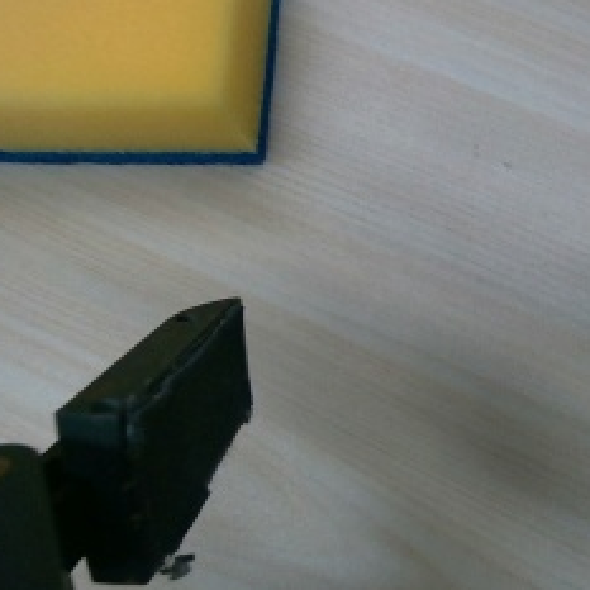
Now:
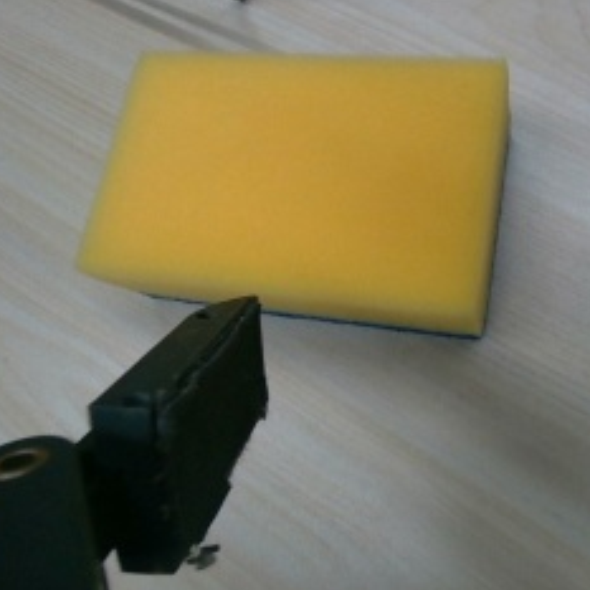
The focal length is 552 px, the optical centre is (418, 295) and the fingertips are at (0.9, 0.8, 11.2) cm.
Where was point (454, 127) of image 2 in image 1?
out of view
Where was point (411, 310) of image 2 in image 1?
[152, 103]
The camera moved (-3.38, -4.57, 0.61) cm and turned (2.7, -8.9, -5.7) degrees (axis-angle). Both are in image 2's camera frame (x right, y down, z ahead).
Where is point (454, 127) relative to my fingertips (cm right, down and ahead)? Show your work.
In image 1: out of view, so can't triangulate
Depth ~ 14.0 cm
Right of the camera = (x - centre x) * depth / focal length = (454 - 418) * 14.0 / 552 = 0.9 cm
Down from the camera = (y - centre y) * depth / focal length = (127 - 295) * 14.0 / 552 = -4.3 cm
Offset = (right, down, depth) - fingertips = (0.9, -4.3, 14.0) - (0.9, 0.8, 11.2) = (0.0, -5.1, 2.8) cm
Between the fingers? no
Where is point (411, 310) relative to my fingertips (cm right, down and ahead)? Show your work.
In image 1: (152, 103)
Lens distortion: small
With the camera's turn undone = (152, 103) rotated by (-2.7, 8.9, 5.7) degrees = (271, 122)
Parallax in y = 122 - 310 = -188 px
Pixels from centre = 122 - 295 = -173 px
Depth = (focal length * move down - pixels from centre * move ahead) / parallax = (552 * (-4.57) - (-173) * 0.61) / (-188) = (-2522.64 - (-105.53)) / (-188) = -2417.11 / (-188) = 12.9 cm
Right of the camera = (x - centre x) * depth / focal length = (411 - 418) * 12.9 / 552 = -0.2 cm
Down from the camera = (y - centre y) * depth / focal length = (310 - 295) * 12.9 / 552 = 0.4 cm
Offset = (right, down, depth) - fingertips = (-0.2, 0.4, 12.9) - (0.9, 0.8, 11.2) = (-1.1, -0.4, 1.7) cm
Between the fingers? no
